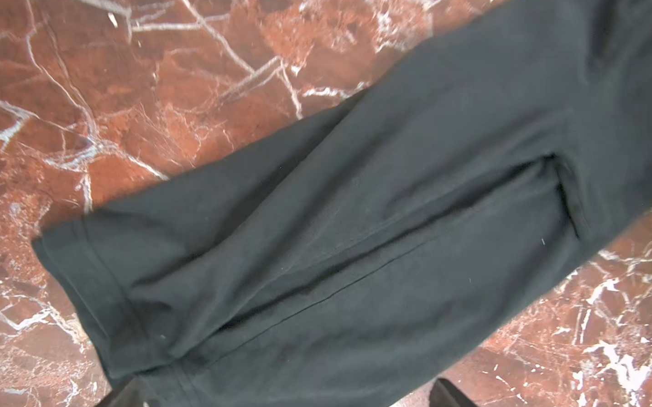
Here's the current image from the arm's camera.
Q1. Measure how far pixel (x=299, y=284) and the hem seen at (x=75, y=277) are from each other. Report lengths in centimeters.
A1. ~16.0 centimetres

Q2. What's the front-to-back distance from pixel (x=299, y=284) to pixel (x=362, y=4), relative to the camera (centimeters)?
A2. ~3.9 centimetres

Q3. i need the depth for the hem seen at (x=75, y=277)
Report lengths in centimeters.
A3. ~19.2 centimetres

